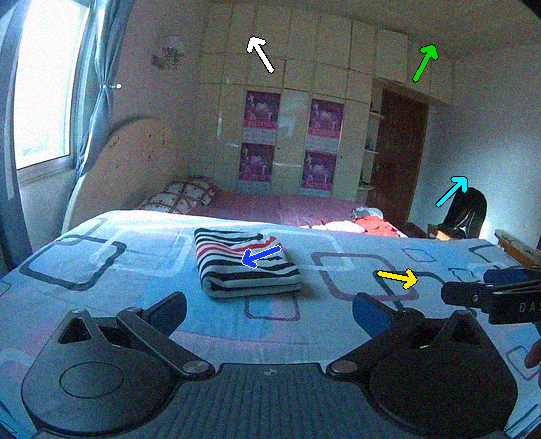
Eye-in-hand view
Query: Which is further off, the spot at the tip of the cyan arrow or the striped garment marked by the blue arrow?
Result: The spot at the tip of the cyan arrow.
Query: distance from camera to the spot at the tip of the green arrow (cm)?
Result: About 211 cm.
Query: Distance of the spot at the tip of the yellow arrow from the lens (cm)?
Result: About 63 cm.
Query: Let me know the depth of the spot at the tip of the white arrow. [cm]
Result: About 223 cm.
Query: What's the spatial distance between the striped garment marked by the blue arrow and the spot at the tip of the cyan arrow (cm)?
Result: About 323 cm.
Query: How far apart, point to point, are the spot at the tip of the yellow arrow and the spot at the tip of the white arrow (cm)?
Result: About 291 cm.
